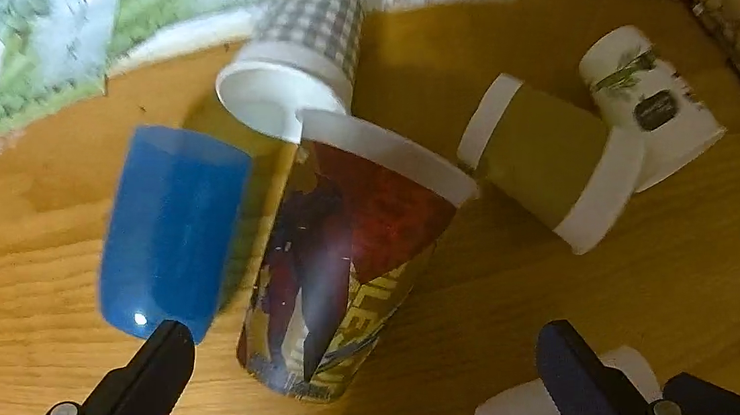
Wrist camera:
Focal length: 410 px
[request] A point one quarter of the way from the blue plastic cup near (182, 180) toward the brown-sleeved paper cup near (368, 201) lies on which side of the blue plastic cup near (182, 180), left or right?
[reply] right
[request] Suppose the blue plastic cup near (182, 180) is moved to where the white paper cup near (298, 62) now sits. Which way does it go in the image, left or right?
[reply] right
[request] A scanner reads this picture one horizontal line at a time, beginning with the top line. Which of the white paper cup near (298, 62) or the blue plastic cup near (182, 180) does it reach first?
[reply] the white paper cup
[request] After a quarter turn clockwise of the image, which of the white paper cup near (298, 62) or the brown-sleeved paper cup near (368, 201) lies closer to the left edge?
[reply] the brown-sleeved paper cup
